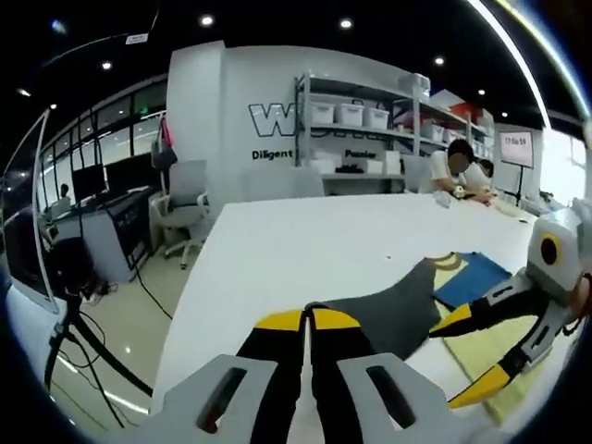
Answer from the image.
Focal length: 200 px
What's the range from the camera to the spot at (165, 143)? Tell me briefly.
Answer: The depth of the spot at (165, 143) is 1733 mm.
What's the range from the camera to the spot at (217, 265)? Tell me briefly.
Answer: The depth of the spot at (217, 265) is 435 mm.
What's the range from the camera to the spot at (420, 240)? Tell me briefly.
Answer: The depth of the spot at (420, 240) is 528 mm.
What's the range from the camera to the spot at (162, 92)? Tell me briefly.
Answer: The depth of the spot at (162, 92) is 2018 mm.
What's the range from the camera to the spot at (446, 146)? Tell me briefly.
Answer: The depth of the spot at (446, 146) is 2312 mm.
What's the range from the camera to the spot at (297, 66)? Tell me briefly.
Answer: The depth of the spot at (297, 66) is 2078 mm.
